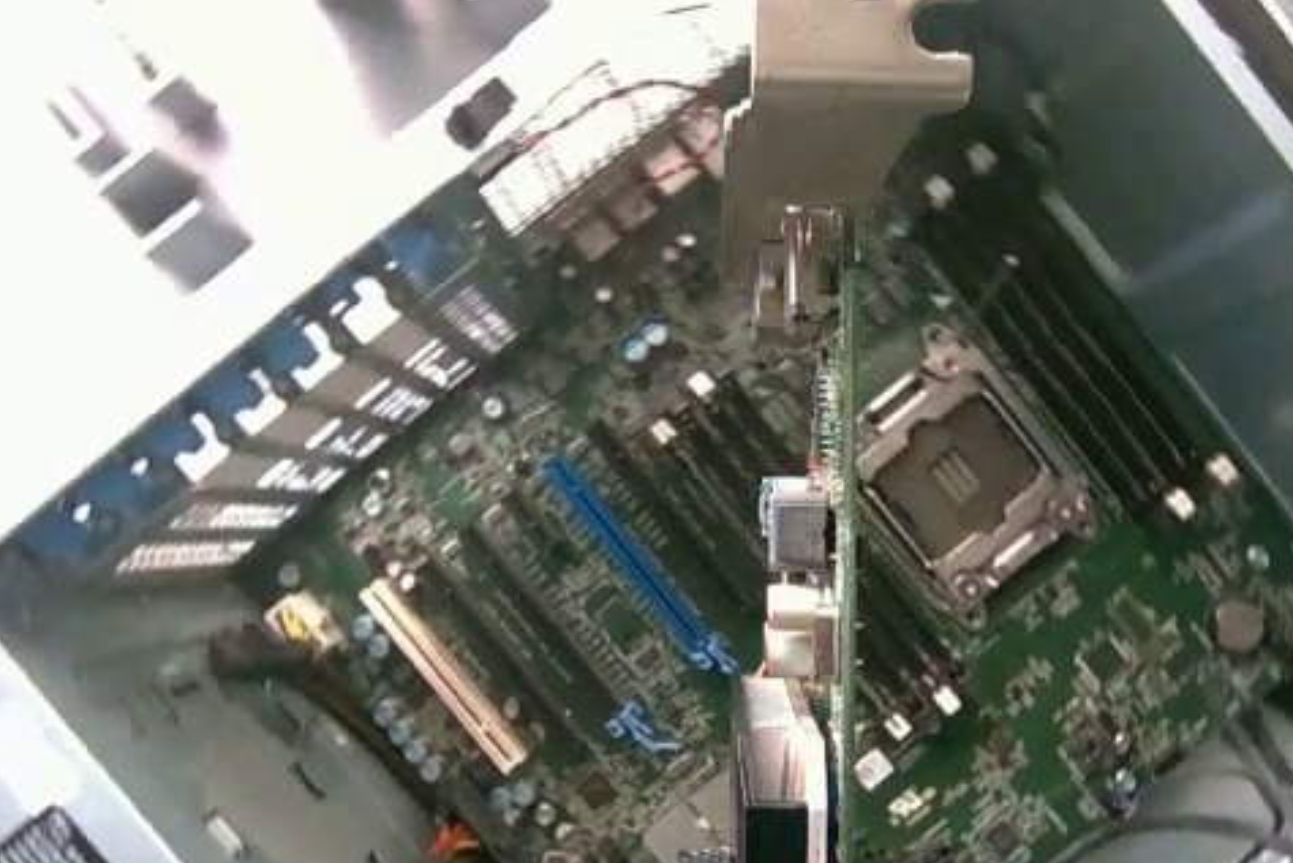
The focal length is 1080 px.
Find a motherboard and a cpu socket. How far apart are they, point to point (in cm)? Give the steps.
Motherboard: at (532, 586), depth ≈ 40.7 cm
Cpu socket: at (973, 483), depth ≈ 41.0 cm
Offset across the image ≈ 17.3 cm
Depth offset = 41.0 − 40.7 = 0.3 cm
Distance = √(offset across the image² + depth offset²) = √(17.3² + 0.3²) = 17.3 cm
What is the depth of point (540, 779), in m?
0.409
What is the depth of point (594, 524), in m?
0.400
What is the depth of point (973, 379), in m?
0.406
